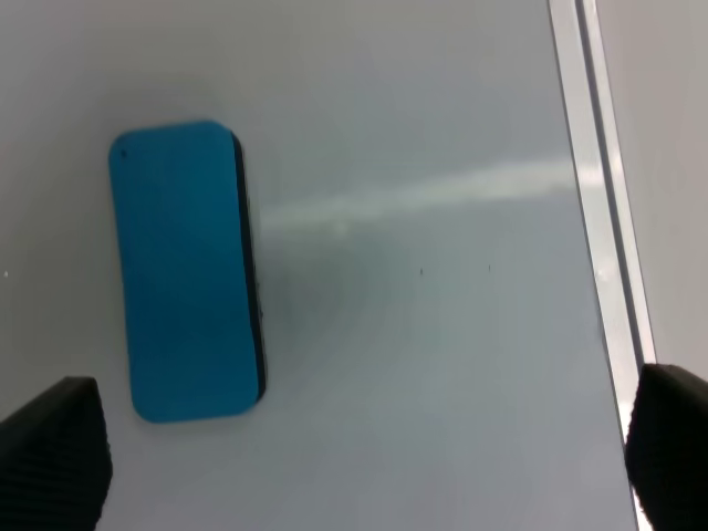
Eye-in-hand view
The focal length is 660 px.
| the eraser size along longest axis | 11cm. |
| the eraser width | 5cm. |
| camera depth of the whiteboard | 25cm. |
